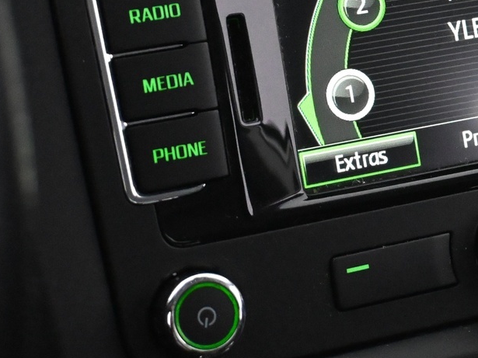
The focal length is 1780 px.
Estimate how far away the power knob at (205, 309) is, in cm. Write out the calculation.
Edges: (203, 272), (203, 356)
Actual size ≈ 2.1 cm
Size in the image = 356 - 272 = 84 px
Distance = focal length × actual size / size in the image = 1780 × 2.1 / 84 = 44.5 cm
